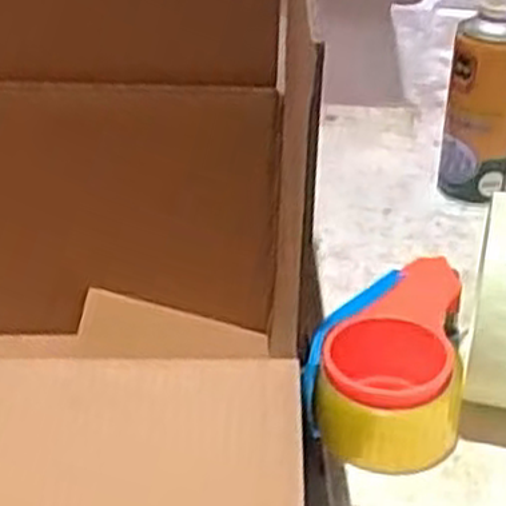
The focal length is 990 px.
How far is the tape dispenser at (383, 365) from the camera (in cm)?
63.6
